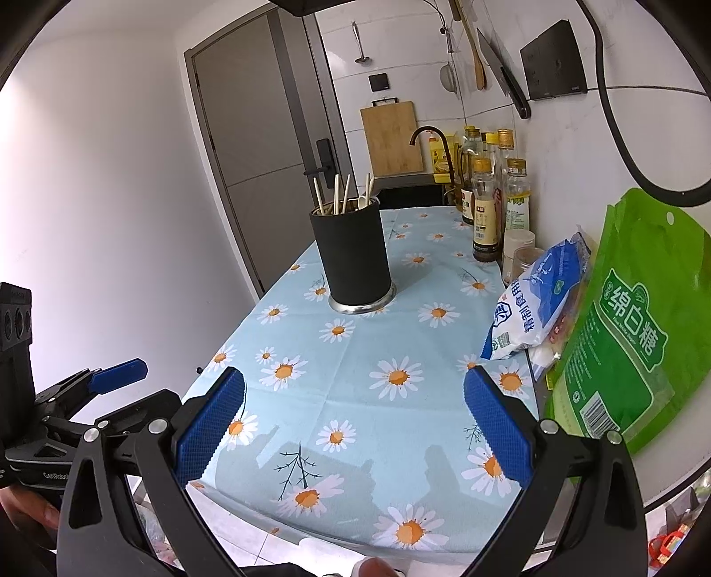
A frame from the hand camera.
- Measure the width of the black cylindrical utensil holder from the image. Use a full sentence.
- The span of the black cylindrical utensil holder from edge to edge is 10.0 cm.
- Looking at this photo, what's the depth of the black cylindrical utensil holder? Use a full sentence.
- The estimated depth of the black cylindrical utensil holder from the camera is 39.4 cm.
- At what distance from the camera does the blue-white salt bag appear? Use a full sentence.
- From where the picture was taken, the blue-white salt bag is about 26.7 cm away.
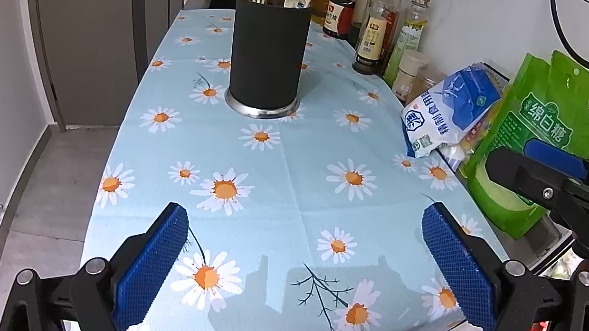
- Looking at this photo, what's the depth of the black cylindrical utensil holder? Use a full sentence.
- The estimated depth of the black cylindrical utensil holder from the camera is 37.5 cm.
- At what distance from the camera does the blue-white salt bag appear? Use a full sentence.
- From where the picture was taken, the blue-white salt bag is about 41.4 cm away.
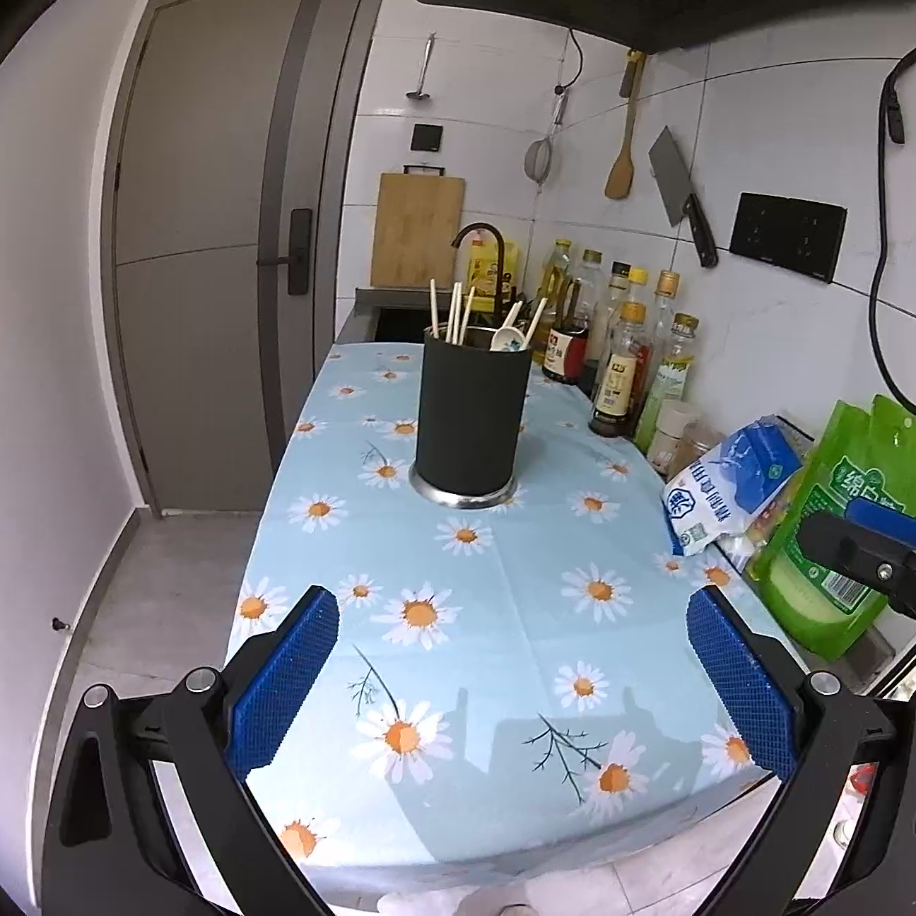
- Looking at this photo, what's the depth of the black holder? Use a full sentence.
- The estimated depth of the black holder from the camera is 40.0 cm.
